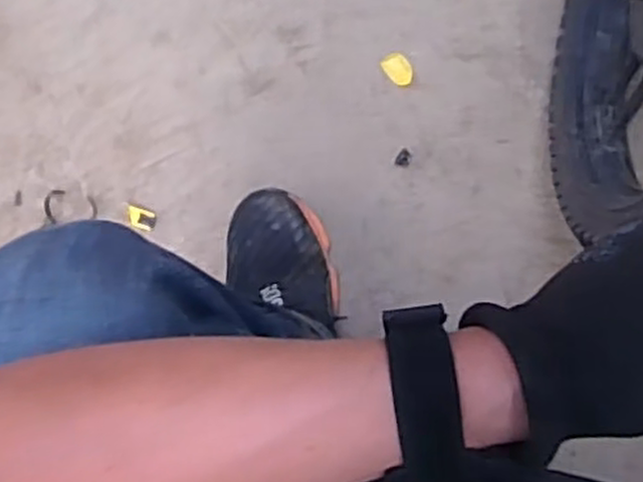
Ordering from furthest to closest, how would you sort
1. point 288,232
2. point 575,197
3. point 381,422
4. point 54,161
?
point 54,161
point 288,232
point 575,197
point 381,422

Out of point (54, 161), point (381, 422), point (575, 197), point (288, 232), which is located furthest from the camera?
point (54, 161)

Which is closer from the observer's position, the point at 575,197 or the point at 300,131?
the point at 575,197

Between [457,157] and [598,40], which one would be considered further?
[457,157]

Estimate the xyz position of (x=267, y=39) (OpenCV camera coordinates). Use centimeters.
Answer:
(-5.1, -19.3, 75.2)

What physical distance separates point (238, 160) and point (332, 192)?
0.318ft

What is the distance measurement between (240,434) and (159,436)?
0.082ft

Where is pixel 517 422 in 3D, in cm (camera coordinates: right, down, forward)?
(6.4, 6.0, 25.3)

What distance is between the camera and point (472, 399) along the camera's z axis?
0.25m

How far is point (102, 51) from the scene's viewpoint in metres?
0.78

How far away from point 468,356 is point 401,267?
1.590 ft

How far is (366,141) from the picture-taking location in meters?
0.74

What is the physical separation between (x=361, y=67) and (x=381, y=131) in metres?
0.06

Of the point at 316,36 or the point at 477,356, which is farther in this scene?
the point at 316,36

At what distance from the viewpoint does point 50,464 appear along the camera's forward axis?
0.759 feet

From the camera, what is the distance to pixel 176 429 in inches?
9.54

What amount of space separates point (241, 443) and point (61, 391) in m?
0.06

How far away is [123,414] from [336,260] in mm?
519

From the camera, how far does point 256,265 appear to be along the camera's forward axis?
0.70 metres

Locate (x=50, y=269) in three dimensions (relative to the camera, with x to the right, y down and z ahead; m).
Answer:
(-0.109, 0.012, 0.314)

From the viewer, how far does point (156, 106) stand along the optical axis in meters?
0.77

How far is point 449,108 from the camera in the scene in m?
0.73

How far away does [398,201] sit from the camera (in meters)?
0.74
